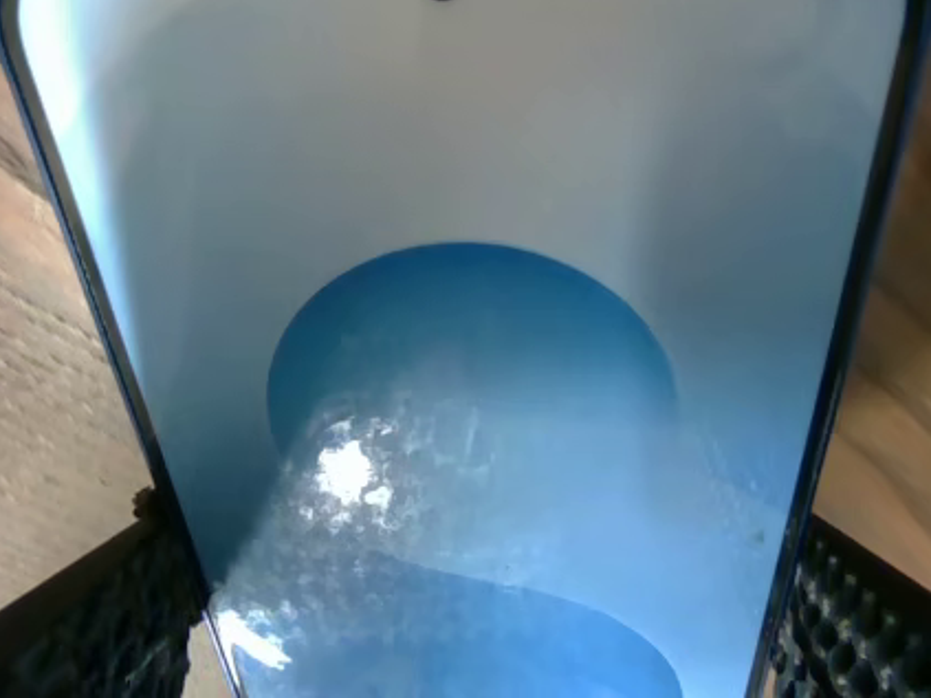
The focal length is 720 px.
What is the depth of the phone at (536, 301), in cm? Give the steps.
Real size ~ 7.8 cm
Opposite edges: (93, 301), (859, 301)
Apparent size = 859 - 93 = 766 px
Depth = focal length * real size / apparent size = 720 * 7.8 / 766 = 7.3 cm
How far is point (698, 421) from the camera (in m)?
0.08
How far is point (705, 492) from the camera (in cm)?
8.1
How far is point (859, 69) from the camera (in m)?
0.06
